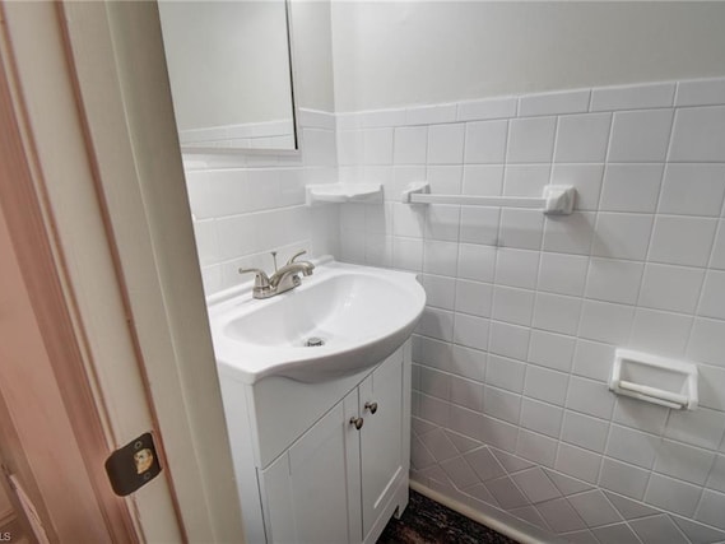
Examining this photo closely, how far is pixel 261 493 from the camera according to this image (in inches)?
29.3

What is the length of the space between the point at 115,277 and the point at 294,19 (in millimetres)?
1096

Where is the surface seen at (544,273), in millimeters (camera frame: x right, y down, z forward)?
(514, 4, 1020)

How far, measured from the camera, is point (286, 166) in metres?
1.15

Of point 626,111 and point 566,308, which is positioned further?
point 566,308

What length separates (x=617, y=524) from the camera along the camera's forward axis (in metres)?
1.09

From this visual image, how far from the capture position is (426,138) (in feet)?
3.65

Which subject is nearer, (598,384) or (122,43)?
(122,43)

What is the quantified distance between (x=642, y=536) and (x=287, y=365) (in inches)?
47.3

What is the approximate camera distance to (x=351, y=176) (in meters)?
1.30

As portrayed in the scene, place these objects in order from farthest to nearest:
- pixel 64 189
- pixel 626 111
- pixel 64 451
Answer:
pixel 626 111 → pixel 64 451 → pixel 64 189

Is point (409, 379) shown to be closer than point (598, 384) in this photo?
No

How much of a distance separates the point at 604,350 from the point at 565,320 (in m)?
0.12

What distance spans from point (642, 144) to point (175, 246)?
1.00 m

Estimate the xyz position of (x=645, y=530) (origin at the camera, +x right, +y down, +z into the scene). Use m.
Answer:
(0.83, 0.76, 1.06)

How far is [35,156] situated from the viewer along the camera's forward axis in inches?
10.7

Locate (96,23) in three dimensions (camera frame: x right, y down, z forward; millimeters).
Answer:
(-202, -189, 277)

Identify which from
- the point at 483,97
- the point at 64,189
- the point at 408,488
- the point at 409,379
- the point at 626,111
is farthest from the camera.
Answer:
the point at 408,488

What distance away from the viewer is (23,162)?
0.27 metres

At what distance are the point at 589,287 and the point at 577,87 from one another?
506mm

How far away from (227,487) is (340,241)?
3.36ft

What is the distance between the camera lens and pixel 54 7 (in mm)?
260

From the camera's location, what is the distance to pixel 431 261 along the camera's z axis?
1.20m
